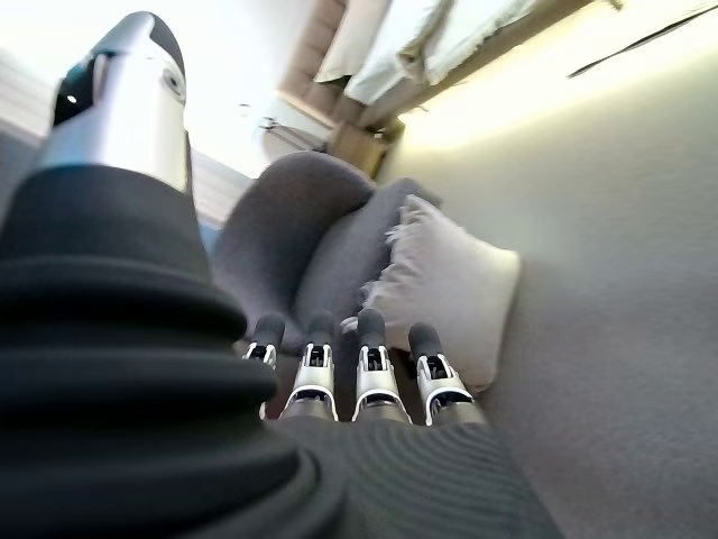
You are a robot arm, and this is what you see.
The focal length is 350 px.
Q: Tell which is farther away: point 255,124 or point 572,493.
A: point 255,124
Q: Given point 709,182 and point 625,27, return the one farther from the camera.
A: point 625,27
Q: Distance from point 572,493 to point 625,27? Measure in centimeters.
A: 126.4
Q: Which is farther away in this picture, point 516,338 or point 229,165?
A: point 229,165
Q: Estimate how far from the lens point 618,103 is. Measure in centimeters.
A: 98.8
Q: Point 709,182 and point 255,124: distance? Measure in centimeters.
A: 235.5
